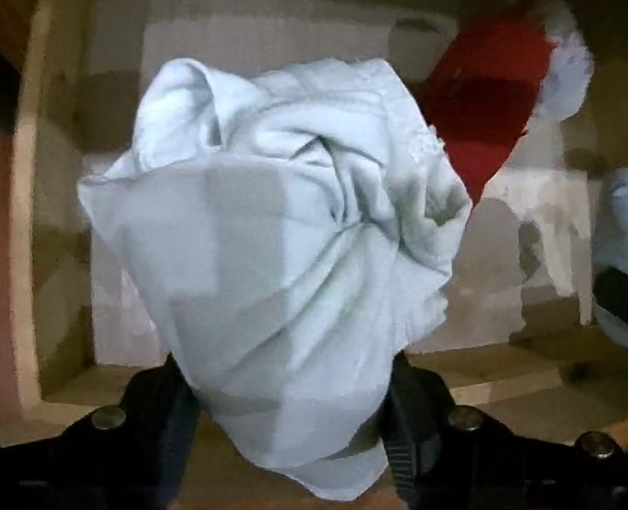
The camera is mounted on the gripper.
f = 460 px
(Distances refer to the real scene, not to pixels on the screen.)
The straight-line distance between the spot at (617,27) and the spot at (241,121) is 295 millimetres.
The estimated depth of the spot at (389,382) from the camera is 97 millimetres.
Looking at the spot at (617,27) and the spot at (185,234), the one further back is the spot at (617,27).
